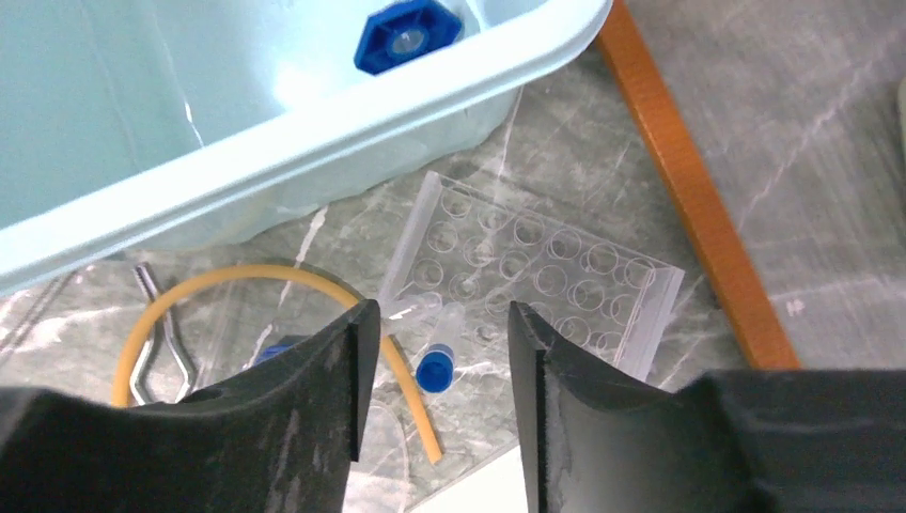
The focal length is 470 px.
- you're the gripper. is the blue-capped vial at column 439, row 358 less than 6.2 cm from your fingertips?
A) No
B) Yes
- B)
